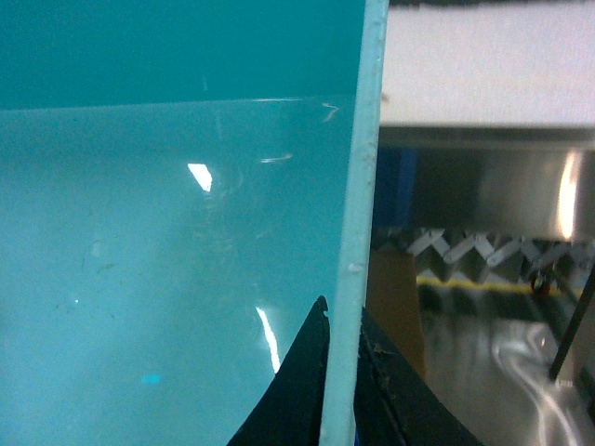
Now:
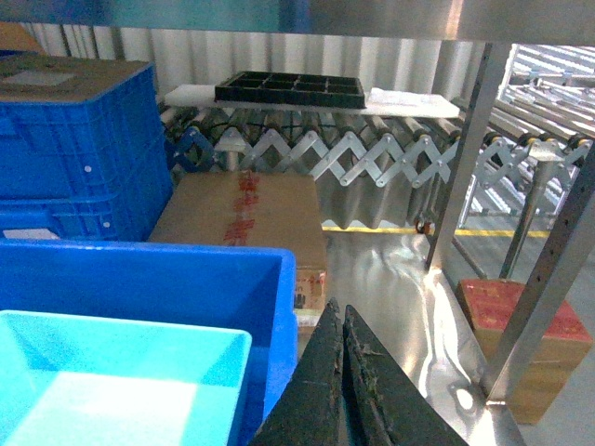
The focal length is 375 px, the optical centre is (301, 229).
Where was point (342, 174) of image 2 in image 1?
[445, 249]
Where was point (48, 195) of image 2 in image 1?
hidden
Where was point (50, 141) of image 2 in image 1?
hidden
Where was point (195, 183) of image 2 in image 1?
hidden
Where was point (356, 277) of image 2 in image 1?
[459, 378]
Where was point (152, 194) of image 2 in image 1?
hidden
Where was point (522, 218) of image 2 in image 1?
out of view
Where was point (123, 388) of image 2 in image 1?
out of view
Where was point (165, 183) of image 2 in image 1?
hidden
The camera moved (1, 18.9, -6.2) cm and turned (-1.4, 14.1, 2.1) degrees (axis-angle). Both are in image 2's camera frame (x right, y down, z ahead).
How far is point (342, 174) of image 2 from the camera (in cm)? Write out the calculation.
Same point in image 1: (445, 249)
Lens distortion: small
With the camera's turn undone = (445, 249) rotated by (1.4, -14.1, -2.1) degrees = (347, 236)
Shift in y = 236 - 174 = 62 px
Pixels from centre = 236 - 229 = 7 px
Depth = (focal length · move down - pixels from centre · move ahead) / shift = (375 · 18.9 - 7 · (-6.2)) / 62 = (7087.5 - (-43.4)) / 62 = 7130.9 / 62 = 115.0 cm
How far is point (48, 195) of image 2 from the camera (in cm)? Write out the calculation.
Same point in image 1: hidden, so can't triangulate
Depth by eye ≈ 62.7 cm
